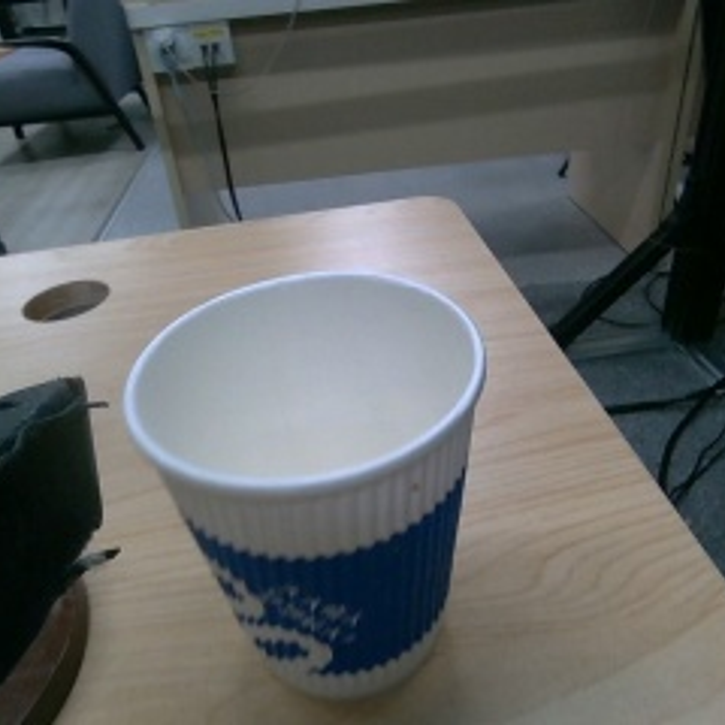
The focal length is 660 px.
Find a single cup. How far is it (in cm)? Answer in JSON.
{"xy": [330, 499], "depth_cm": 12.0}
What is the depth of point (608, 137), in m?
1.566
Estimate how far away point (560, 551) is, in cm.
20.8
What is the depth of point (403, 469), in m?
0.122
